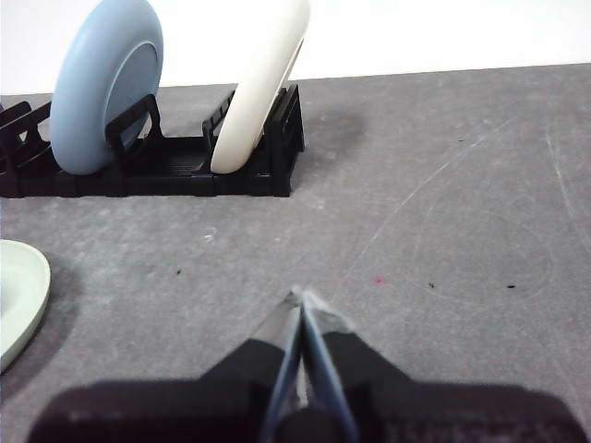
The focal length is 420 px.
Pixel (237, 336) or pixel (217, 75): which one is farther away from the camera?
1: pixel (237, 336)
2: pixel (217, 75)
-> 2
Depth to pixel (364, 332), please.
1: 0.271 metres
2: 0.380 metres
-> 1
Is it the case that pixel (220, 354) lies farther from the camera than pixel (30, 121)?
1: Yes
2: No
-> 2
